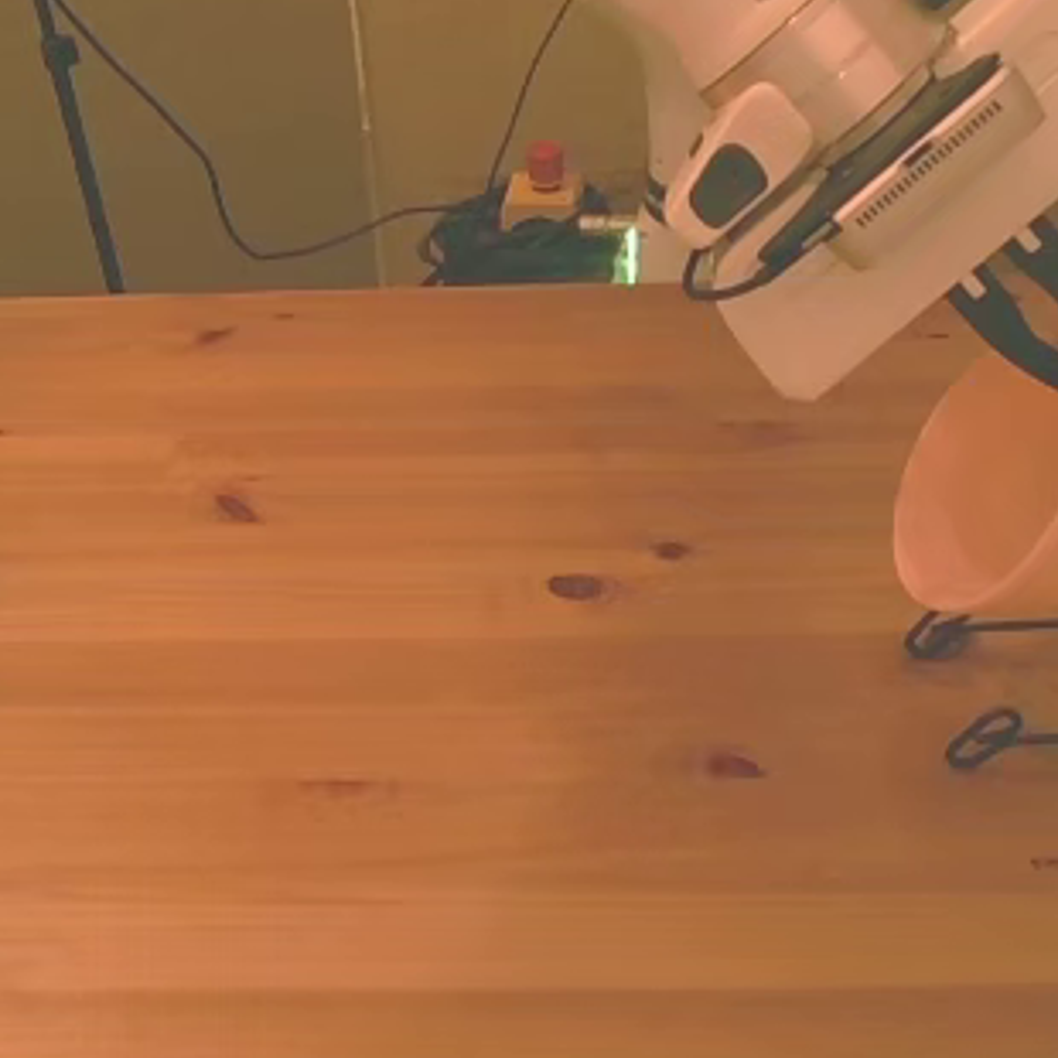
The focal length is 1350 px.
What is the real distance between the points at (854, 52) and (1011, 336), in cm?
13.8
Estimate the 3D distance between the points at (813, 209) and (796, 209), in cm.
1.1
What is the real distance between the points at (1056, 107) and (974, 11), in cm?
4.8
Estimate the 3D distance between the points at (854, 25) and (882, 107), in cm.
3.4
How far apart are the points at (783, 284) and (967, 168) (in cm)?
8.2
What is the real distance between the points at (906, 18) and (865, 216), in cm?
7.8
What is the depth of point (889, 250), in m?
0.533
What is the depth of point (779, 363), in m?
0.549
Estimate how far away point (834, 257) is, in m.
0.536
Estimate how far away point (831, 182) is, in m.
0.527
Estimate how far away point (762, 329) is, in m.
0.545
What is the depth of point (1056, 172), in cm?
51.7
